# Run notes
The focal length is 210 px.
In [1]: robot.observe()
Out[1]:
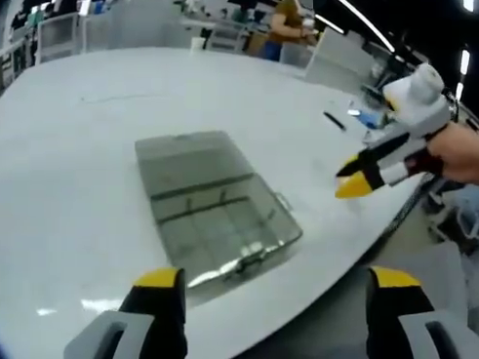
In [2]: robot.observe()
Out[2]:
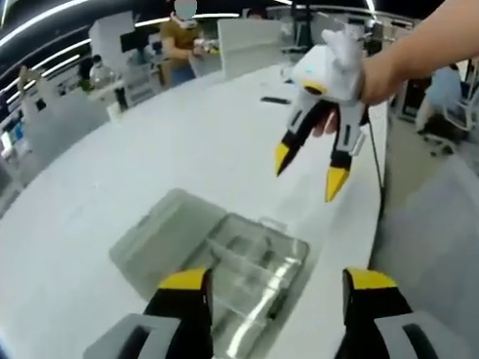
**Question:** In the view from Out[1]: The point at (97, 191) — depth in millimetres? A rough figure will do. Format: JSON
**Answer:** {"result_mm": 259}

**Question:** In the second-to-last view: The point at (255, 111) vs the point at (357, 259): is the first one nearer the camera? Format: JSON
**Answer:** {"result": false}

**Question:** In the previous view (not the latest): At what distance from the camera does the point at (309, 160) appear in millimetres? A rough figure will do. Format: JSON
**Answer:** {"result_mm": 463}

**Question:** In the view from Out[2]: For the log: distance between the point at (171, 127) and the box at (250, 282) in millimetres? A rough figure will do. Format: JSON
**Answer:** {"result_mm": 572}

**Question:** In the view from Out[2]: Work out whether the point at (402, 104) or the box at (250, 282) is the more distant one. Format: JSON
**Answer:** {"result": "point at (402, 104)"}

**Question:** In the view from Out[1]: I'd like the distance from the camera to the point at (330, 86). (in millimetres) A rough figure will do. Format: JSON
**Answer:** {"result_mm": 1202}

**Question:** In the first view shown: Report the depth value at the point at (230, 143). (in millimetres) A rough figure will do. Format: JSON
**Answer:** {"result_mm": 363}

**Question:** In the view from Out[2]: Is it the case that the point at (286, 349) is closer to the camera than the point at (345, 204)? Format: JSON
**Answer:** {"result": true}

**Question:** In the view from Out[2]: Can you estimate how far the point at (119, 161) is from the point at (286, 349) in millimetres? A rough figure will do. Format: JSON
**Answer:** {"result_mm": 600}

